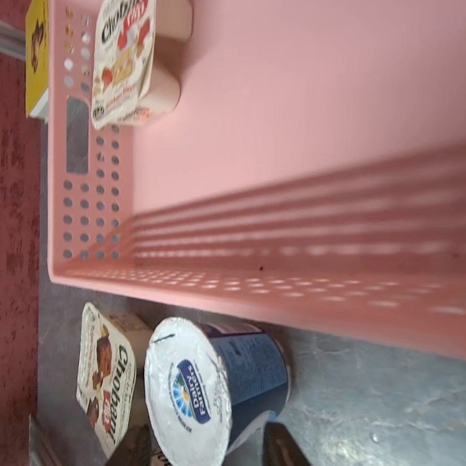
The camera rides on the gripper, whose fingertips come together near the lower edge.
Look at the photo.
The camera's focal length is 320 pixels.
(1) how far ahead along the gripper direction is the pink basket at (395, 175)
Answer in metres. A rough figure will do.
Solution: It's 0.08 metres.
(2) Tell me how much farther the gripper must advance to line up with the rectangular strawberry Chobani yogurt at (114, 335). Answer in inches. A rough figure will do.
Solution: The rectangular strawberry Chobani yogurt at (114, 335) is 6 inches ahead.
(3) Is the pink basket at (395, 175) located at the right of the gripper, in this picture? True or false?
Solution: True.
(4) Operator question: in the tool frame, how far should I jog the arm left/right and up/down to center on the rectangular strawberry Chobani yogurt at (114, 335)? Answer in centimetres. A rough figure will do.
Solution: To line the gripper up with the rectangular strawberry Chobani yogurt at (114, 335) in its own frame, it should move 8 centimetres to the left and 9 centimetres down.
